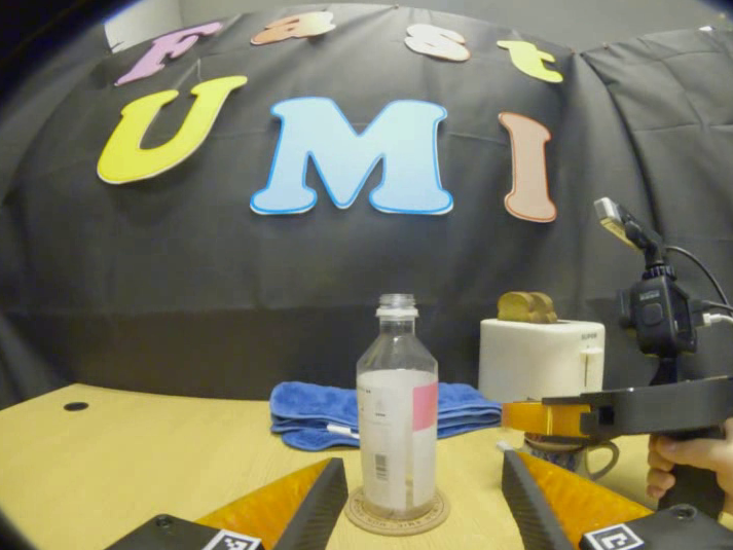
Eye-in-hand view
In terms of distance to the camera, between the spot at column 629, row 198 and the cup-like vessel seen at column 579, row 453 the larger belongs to the spot at column 629, row 198.
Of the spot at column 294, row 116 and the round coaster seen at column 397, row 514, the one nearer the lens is the round coaster seen at column 397, row 514.
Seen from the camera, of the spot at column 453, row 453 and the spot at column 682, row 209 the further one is the spot at column 682, row 209.
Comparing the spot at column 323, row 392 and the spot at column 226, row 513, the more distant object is the spot at column 323, row 392.
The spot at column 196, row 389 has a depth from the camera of 20.8 inches.
